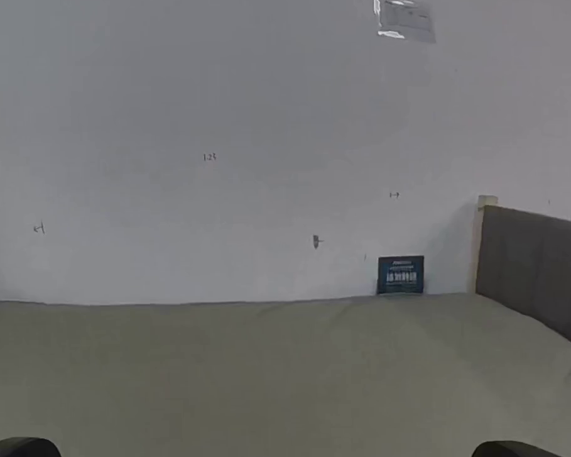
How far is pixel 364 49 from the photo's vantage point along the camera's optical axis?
3.589 ft

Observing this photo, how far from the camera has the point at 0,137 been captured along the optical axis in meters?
1.004

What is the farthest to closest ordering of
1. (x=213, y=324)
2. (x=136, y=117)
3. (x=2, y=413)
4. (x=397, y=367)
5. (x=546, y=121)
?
(x=546, y=121), (x=136, y=117), (x=213, y=324), (x=397, y=367), (x=2, y=413)

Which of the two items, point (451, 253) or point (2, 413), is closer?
point (2, 413)

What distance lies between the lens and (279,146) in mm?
1114

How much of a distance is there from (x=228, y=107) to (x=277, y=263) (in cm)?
52.6

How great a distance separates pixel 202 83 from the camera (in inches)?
41.82

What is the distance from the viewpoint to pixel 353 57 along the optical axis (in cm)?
109.5

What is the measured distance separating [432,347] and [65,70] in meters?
1.388

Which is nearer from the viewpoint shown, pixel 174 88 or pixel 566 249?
pixel 566 249

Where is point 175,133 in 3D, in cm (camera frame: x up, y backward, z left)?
(30.6, -107.6, 34.4)

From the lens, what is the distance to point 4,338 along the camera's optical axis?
75.2 centimetres

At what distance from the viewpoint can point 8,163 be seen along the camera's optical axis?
1021 millimetres

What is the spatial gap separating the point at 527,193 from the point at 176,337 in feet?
4.469

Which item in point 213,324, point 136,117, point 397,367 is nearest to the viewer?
point 397,367

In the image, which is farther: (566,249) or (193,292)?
(193,292)

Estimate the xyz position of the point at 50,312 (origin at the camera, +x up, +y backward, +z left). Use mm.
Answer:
(-256, -974, 766)

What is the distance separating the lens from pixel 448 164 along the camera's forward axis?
3.843 feet

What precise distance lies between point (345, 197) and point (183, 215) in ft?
1.731

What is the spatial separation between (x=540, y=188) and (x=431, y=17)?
0.789m

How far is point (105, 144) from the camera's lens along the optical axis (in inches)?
41.55

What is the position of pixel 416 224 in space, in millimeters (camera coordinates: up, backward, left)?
(22, -1189, -453)

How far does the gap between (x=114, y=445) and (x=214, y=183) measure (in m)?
0.823
